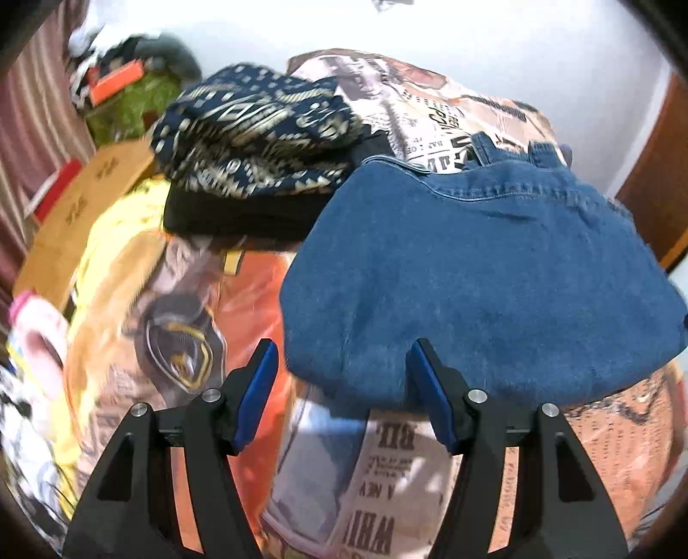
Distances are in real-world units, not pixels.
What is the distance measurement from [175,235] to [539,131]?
2.743ft

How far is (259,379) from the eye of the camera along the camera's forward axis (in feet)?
0.290

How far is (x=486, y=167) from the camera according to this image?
218 mm

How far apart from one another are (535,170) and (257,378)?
0.946 feet

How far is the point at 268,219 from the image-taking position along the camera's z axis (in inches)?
10.20

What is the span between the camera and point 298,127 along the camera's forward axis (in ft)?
0.601

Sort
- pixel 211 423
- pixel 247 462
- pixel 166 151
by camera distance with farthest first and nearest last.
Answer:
pixel 166 151
pixel 247 462
pixel 211 423

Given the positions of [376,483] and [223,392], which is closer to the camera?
[223,392]

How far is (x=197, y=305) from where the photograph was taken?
24.4cm

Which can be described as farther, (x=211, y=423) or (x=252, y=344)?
(x=252, y=344)

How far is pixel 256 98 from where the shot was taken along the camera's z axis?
178 millimetres

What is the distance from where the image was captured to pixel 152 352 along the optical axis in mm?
195

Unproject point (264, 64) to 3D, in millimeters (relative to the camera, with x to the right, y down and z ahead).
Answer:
(-416, -1094, 983)

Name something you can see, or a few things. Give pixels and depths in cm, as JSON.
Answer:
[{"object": "patterned navy garment", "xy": [258, 125], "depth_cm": 17.9}]

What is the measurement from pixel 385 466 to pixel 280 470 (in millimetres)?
75

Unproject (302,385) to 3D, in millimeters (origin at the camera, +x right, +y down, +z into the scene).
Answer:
(-34, 85, 193)

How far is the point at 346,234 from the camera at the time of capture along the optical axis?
0.171m

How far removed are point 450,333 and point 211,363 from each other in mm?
203
